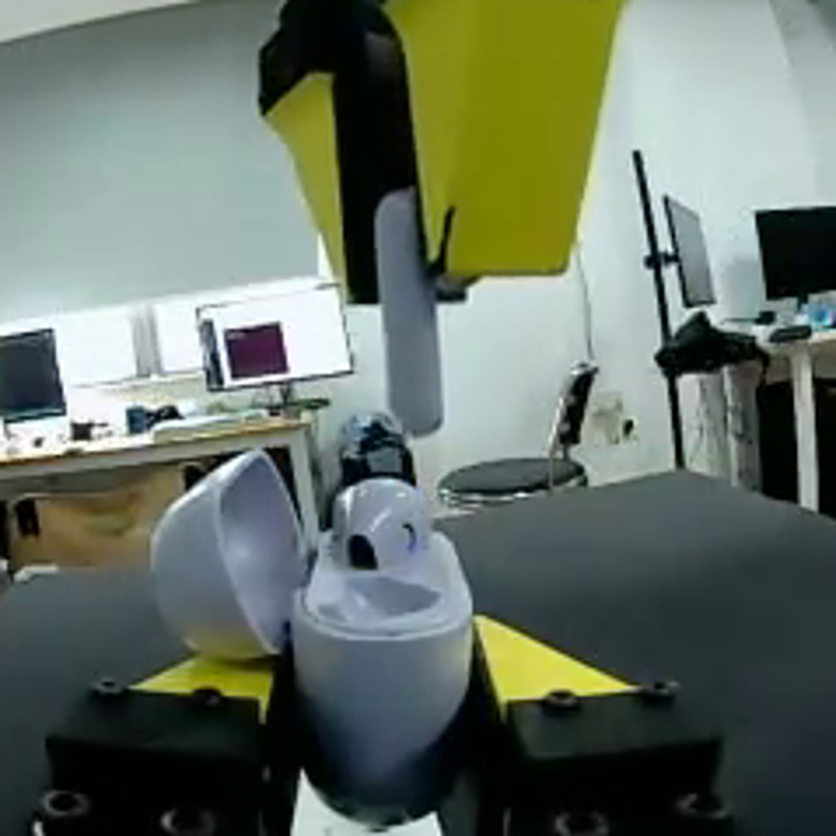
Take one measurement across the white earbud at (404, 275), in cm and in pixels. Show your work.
Physical size ≈ 3.1 cm
Opposite edges: (397, 190), (419, 434)
Size in pixels = √((419 - 397)² + (434 - 190)²) = 245 px
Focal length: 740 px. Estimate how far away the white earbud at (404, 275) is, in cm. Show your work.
Depth = focal length × physical size / size in pixels = 740 × 3.1 / 245 = 9.4 cm
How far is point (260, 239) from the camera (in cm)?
285.0
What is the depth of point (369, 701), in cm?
8.4
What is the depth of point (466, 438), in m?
2.89
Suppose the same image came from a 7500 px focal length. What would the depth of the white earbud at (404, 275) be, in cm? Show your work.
Depth = focal length × physical size / size in pixels = 7500 × 3.1 / 245 = 94.9 cm
